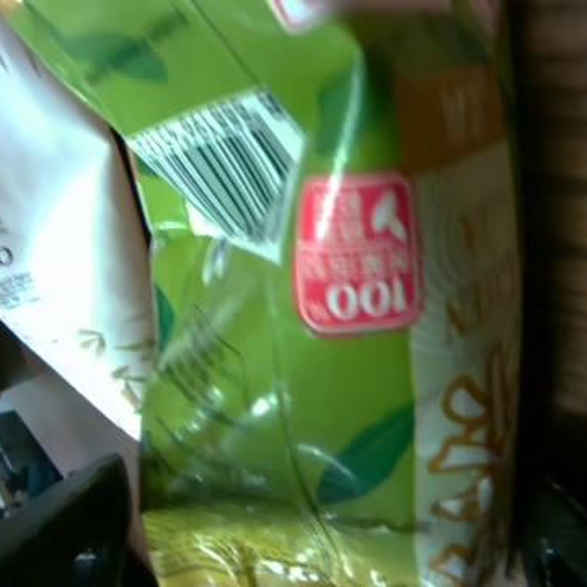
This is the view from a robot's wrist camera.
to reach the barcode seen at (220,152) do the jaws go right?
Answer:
No
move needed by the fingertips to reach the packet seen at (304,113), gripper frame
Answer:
Move 0.002 m left, 0.064 m up and 0.006 m back.
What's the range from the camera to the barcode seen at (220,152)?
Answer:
The camera is 0.072 m from the barcode seen at (220,152).
